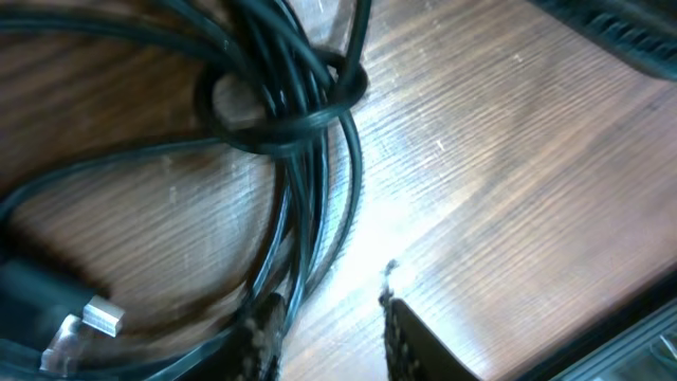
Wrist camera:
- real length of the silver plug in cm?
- 1.4 centimetres, roughly.
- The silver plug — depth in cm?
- About 11.4 centimetres.
